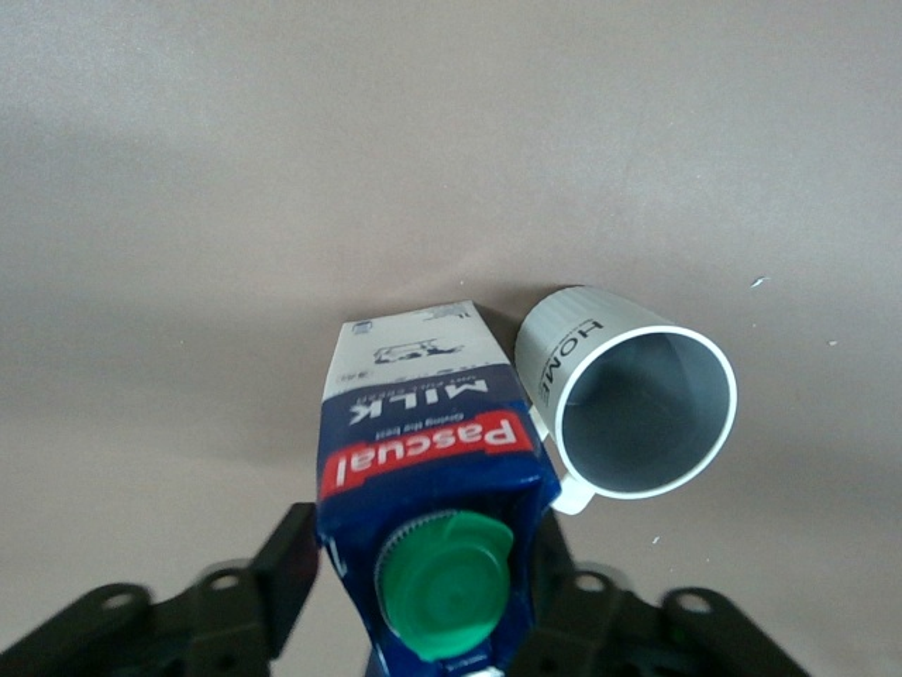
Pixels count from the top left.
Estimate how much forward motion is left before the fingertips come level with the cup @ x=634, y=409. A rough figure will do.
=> about 0.13 m
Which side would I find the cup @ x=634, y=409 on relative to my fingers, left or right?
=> right
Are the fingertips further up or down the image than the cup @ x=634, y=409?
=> down
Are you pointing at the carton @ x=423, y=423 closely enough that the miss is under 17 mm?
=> no
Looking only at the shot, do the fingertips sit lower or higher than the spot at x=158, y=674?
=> higher
